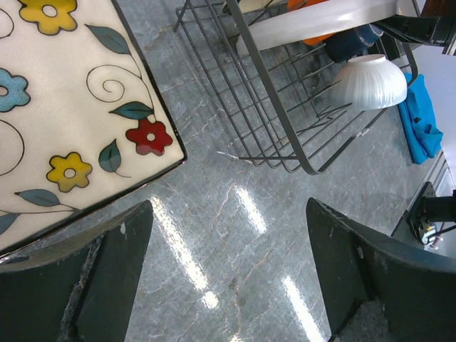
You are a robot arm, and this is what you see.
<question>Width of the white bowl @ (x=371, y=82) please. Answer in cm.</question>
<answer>10.7</answer>
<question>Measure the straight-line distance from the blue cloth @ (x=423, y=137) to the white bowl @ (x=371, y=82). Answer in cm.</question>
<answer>43.2</answer>
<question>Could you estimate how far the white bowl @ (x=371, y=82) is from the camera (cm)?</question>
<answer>40.7</answer>
